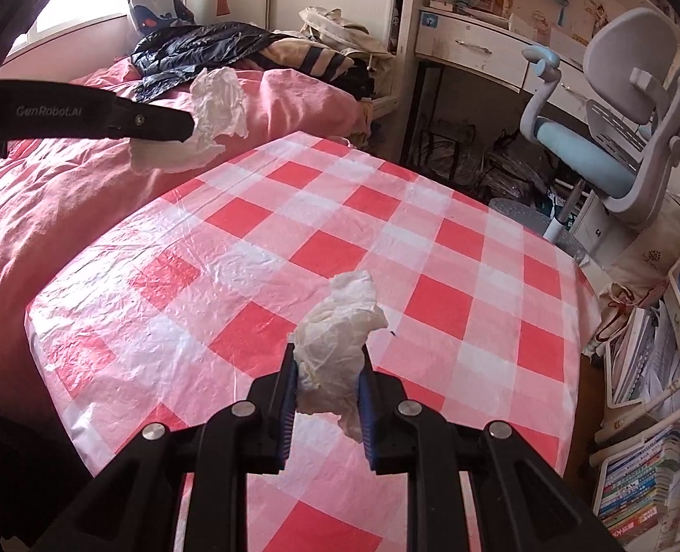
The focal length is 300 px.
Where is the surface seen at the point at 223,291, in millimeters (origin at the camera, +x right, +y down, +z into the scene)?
(-95, 13, 229)

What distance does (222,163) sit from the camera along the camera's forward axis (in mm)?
382

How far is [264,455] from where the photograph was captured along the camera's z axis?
61mm

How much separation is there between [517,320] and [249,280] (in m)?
0.246

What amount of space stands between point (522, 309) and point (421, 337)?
0.395ft

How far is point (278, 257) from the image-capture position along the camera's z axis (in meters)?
0.263

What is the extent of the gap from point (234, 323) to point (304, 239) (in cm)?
11.1

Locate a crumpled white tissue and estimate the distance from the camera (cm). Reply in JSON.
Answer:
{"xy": [338, 339], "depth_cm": 9.7}

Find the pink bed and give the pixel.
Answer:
(62, 209)

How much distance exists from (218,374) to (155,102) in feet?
1.906

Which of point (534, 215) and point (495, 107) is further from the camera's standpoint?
point (495, 107)

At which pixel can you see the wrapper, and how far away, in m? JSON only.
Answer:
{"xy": [216, 103], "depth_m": 0.137}

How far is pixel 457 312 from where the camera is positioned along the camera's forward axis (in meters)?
0.242

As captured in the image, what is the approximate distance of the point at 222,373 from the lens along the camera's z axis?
18.2 centimetres

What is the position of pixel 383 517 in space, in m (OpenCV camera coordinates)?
(0.028, 0.139, 0.128)

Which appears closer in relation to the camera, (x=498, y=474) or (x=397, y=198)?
(x=498, y=474)

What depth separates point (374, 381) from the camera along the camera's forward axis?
8.8 cm

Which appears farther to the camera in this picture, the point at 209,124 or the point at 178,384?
the point at 178,384

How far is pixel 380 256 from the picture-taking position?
278mm

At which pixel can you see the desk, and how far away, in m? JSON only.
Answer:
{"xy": [446, 305], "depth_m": 0.246}

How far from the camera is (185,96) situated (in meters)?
0.453
